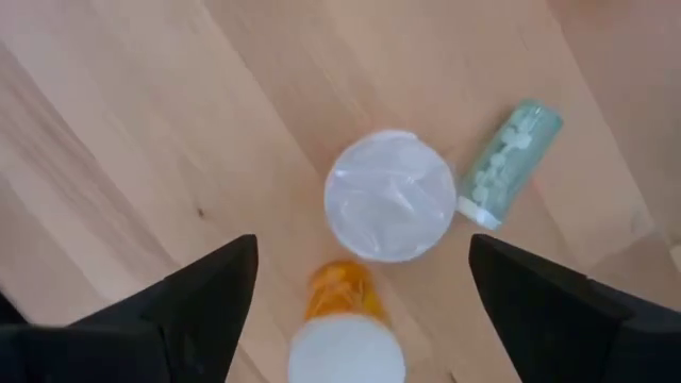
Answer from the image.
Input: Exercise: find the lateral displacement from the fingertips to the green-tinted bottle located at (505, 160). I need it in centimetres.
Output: From here, 7.0 cm right.
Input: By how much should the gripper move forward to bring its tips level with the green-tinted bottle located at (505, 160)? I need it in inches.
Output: That'd be 2.6 in.
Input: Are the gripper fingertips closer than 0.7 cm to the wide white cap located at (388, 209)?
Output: No.
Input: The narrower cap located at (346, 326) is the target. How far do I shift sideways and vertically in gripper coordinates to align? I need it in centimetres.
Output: Move 0.8 cm left and 3.7 cm down.
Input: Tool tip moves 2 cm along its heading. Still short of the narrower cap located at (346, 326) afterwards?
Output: No.
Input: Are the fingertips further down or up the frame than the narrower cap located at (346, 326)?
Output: The fingertips are further up in the frame.
